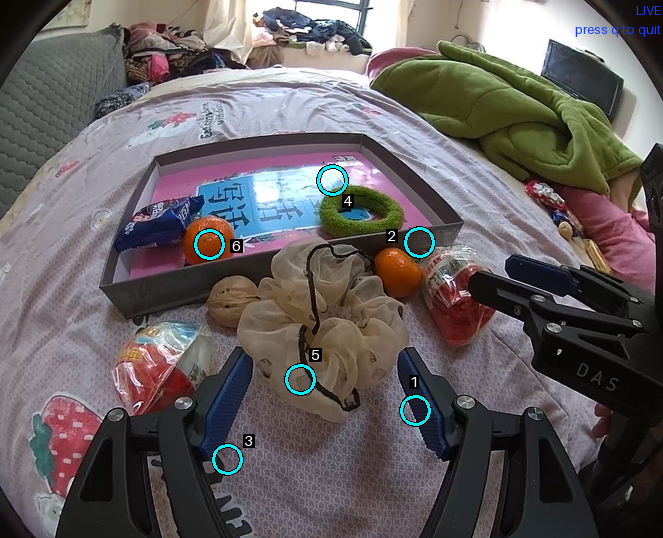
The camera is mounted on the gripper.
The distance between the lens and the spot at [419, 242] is 8 inches.
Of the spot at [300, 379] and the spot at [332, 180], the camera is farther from the spot at [332, 180].
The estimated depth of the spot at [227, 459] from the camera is 4 inches.
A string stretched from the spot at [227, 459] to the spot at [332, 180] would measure 11 inches.
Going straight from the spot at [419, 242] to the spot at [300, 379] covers 6 inches.
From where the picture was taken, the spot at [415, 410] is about 4 inches away.
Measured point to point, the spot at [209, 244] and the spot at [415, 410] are 6 inches apart.
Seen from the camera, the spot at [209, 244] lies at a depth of 6 inches.
